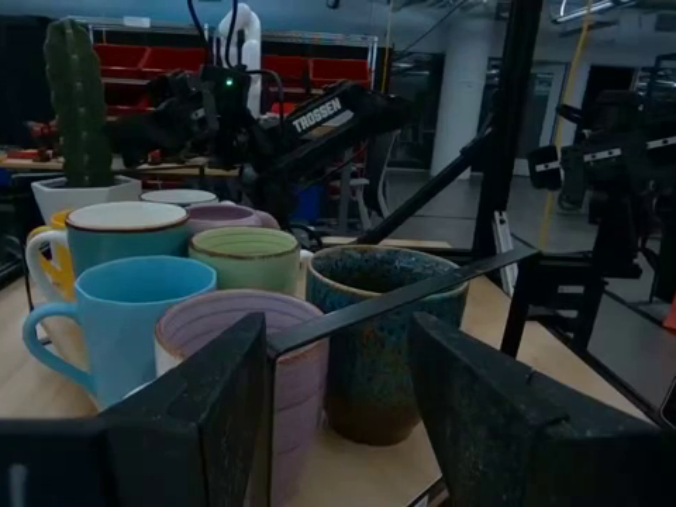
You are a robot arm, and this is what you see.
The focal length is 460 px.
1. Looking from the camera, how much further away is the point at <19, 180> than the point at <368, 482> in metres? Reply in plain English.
by 2.33 metres
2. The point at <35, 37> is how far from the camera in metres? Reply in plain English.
I'd say 2.92 metres.
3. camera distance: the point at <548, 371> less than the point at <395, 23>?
Yes
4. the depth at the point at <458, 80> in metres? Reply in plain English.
The depth is 4.76 metres.
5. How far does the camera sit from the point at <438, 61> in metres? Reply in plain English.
Roughly 4.70 metres from the viewpoint.
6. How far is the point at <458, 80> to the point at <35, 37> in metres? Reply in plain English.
Roughly 3.75 metres.
